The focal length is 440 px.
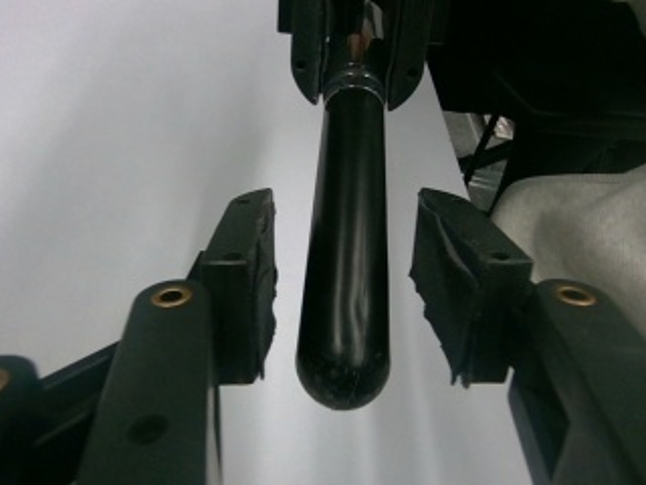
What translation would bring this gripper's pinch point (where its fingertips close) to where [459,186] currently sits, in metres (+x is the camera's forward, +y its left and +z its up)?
(0.174, -0.081, 0.038)

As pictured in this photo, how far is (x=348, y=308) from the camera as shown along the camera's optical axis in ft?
0.28

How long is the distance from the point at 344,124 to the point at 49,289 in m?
0.14

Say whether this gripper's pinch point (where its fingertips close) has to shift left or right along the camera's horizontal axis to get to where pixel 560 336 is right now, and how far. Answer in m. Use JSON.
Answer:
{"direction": "right", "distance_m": 0.027}

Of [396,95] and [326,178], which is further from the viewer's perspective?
[396,95]

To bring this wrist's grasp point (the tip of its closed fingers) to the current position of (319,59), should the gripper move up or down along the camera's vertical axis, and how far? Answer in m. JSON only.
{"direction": "up", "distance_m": 0.054}

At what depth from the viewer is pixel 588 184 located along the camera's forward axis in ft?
1.05

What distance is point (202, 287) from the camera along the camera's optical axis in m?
0.08

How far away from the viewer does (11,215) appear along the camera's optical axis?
0.19 m

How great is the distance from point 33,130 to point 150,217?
8.4 centimetres

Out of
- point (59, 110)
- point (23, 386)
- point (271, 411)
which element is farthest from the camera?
point (59, 110)

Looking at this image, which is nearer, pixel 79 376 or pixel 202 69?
pixel 79 376

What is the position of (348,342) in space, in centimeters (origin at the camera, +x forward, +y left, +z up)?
(8.1, -0.5, -1.8)

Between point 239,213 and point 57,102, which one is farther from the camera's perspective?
point 57,102

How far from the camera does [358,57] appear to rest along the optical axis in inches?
4.92

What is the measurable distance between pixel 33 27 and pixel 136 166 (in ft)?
0.49

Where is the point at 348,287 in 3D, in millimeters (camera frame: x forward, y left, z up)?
(86, -5, -9)

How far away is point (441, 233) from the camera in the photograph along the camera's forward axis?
0.308 feet

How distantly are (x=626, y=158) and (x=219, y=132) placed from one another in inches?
15.03

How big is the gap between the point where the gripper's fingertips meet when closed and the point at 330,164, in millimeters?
22

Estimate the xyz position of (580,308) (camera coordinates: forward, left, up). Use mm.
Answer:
(71, -41, -11)

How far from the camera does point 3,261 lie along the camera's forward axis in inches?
6.87

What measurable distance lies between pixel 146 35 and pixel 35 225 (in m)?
0.18

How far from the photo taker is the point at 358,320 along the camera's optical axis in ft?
0.27

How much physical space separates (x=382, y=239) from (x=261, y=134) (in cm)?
19.2

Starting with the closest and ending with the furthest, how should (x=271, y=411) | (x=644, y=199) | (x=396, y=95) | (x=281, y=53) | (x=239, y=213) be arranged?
(x=239, y=213) → (x=396, y=95) → (x=271, y=411) → (x=644, y=199) → (x=281, y=53)

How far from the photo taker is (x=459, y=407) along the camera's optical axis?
18.5 centimetres
